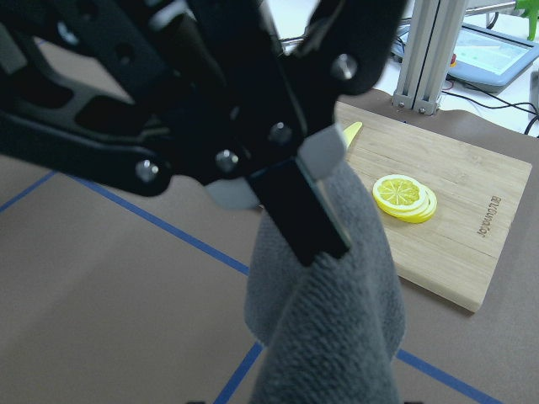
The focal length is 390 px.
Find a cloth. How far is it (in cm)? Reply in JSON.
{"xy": [328, 319], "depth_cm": 12.0}
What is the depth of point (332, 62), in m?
0.091
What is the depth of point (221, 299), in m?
0.413
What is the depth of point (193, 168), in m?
0.103
